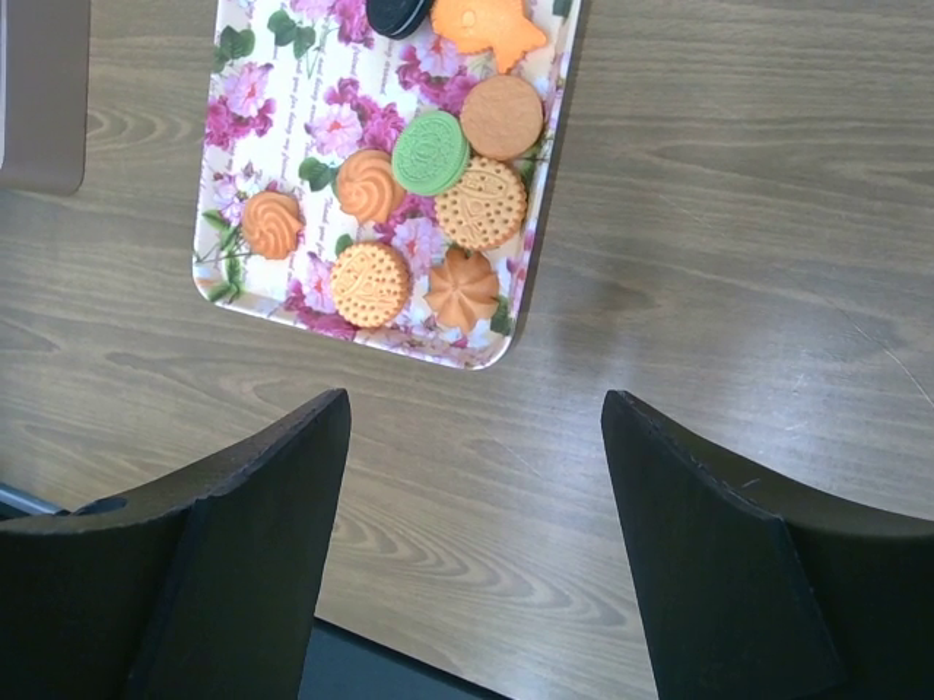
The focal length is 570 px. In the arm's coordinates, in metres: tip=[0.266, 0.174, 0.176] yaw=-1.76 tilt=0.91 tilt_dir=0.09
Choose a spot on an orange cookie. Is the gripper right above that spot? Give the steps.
Orange cookie: pixel (371, 280)
Going straight down, the gripper lands at: (578, 376)
Offset right in the picture ≈ -0.111 m
Offset up in the picture ≈ 0.053 m
Picture right, in the arm's axes = (cos(yaw), sin(yaw)) = (cos(-1.76), sin(-1.76)) = (-0.188, -0.982)
Picture up, in the arm's axes = (-sin(yaw), cos(yaw)) = (0.982, -0.188)
Move = offset right × picture right + offset up × picture up = -0.111 × (-0.188, -0.982) + 0.053 × (0.982, -0.188) = (0.073, 0.099) m
Goal = tip + move = (0.266, 0.174) + (0.073, 0.099) = (0.339, 0.273) m
Distance to move = √(0.073² + 0.099²) = 0.123 m
Lined up (within 0.02 m)? 0.123 ≥ 0.02, so no
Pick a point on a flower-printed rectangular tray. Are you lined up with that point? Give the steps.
Flower-printed rectangular tray: pixel (313, 88)
Going straight down, the gripper lands at: (578, 376)
Offset right in the picture ≈ -0.149 m
Offset up in the picture ≈ 0.166 m
Picture right, in the arm's axes = (cos(yaw), sin(yaw)) = (cos(-1.76), sin(-1.76)) = (-0.188, -0.982)
Picture up, in the arm's axes = (-sin(yaw), cos(yaw)) = (0.982, -0.188)
Move = offset right × picture right + offset up × picture up = -0.149 × (-0.188, -0.982) + 0.166 × (0.982, -0.188) = (0.191, 0.115) m
Goal = tip + move = (0.266, 0.174) + (0.191, 0.115) = (0.457, 0.289) m
Distance to move = √(0.191² + 0.115²) = 0.223 m
Lined up (within 0.02 m)? 0.223 ≥ 0.02, so no
